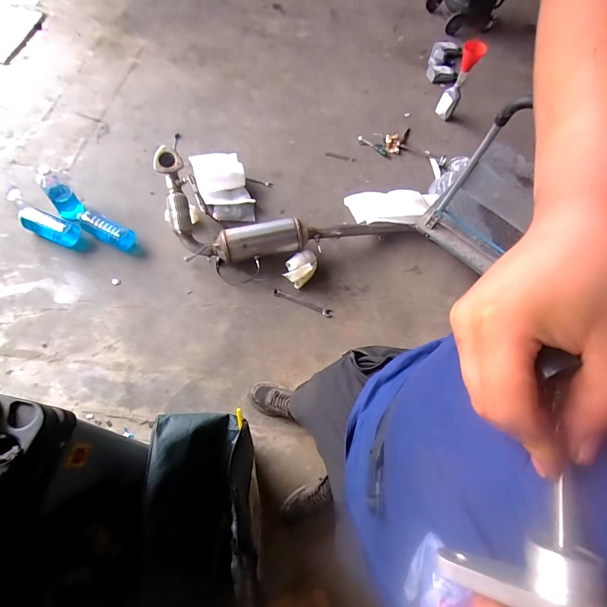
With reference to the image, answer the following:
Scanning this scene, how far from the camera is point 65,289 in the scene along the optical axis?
4.897 feet

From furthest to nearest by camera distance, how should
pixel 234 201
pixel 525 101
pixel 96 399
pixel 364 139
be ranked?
pixel 364 139
pixel 234 201
pixel 96 399
pixel 525 101

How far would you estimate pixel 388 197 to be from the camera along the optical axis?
170.6 cm

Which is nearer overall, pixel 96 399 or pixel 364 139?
pixel 96 399

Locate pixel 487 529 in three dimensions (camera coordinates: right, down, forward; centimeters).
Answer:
(10.9, 13.4, 21.2)

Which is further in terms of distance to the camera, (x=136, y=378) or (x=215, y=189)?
(x=215, y=189)

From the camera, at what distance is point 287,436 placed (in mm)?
1259

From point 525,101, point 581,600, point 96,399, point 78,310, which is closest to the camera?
point 581,600

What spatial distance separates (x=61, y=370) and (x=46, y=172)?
883mm

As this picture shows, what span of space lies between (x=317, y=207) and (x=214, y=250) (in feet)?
1.89

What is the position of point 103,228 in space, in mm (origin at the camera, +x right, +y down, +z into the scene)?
(-888, -334, 1583)

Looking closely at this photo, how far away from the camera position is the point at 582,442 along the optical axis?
0.597 ft

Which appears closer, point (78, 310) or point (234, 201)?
point (78, 310)

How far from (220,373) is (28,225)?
1.13 metres

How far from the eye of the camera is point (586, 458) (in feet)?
0.60

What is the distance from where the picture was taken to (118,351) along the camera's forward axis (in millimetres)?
1357

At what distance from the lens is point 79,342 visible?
1343mm

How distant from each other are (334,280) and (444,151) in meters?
1.22

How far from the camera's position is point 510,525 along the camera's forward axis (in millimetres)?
203

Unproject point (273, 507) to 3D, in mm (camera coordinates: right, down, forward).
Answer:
(-94, 635, 1112)

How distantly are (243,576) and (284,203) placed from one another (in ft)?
4.92

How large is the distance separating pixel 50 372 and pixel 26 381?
0.338ft

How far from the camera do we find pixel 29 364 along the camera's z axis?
1.33 m
